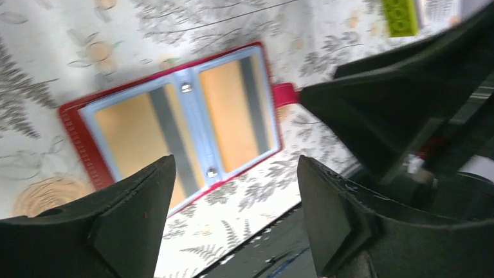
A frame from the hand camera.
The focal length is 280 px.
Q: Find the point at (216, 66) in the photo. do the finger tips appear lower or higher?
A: lower
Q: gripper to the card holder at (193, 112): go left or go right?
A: left
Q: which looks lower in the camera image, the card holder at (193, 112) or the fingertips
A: the fingertips
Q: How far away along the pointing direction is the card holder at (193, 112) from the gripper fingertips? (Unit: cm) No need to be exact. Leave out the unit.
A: 6
